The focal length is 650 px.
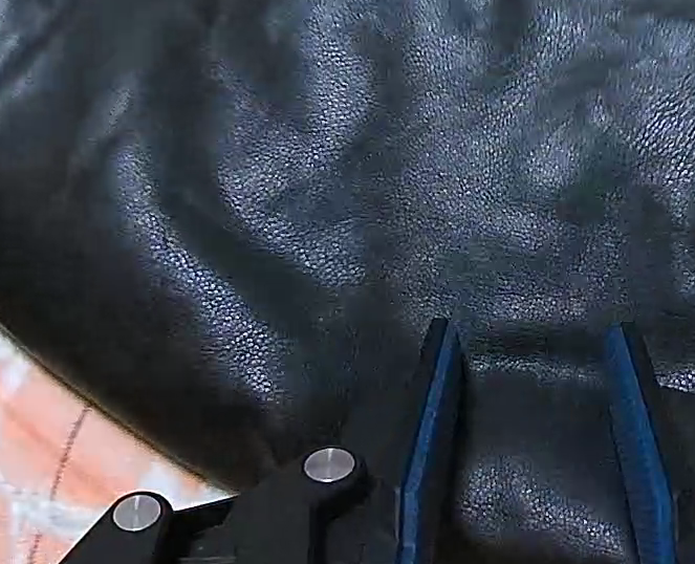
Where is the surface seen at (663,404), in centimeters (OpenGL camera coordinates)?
(4.4, -1.9, -8.4)

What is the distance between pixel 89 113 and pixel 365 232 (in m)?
0.089

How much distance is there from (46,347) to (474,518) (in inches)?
4.57

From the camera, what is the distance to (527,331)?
11.4 cm

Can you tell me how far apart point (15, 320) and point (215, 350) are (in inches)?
2.91

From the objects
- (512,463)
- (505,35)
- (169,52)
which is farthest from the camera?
(169,52)

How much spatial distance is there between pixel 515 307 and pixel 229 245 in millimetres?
62

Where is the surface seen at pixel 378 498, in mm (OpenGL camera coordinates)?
(3, -27, -79)

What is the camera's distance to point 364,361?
12.0 centimetres

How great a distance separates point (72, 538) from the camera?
0.468 feet

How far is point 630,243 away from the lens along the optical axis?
0.114 meters

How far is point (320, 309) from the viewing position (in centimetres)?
12.7

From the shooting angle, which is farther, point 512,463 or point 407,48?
point 407,48

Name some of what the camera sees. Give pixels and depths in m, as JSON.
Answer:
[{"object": "black leather-look garment", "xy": [590, 85], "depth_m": 0.128}]

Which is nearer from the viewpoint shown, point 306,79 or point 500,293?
point 500,293

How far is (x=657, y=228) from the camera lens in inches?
4.46

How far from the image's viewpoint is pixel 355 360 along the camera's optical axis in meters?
0.121

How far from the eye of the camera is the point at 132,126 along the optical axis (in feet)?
0.515
